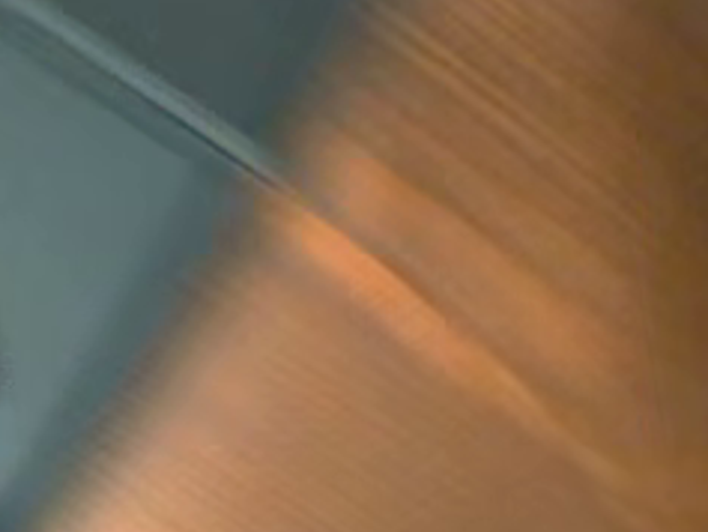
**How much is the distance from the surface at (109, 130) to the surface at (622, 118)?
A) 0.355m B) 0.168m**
B

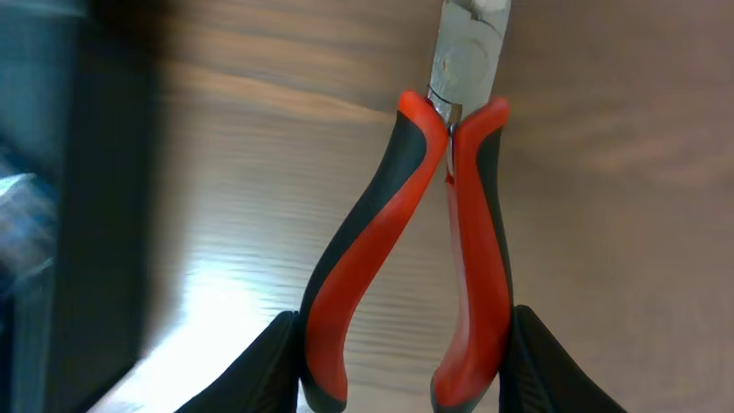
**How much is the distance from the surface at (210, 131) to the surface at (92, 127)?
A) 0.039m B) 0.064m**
B

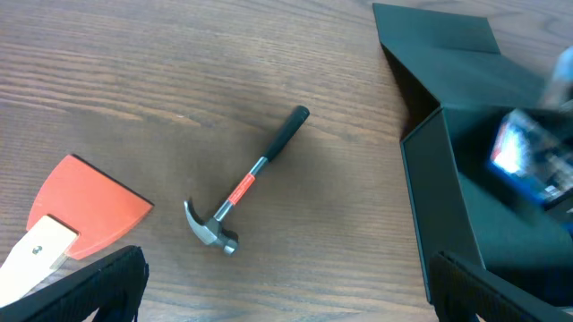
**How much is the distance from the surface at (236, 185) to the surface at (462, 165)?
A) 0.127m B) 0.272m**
B

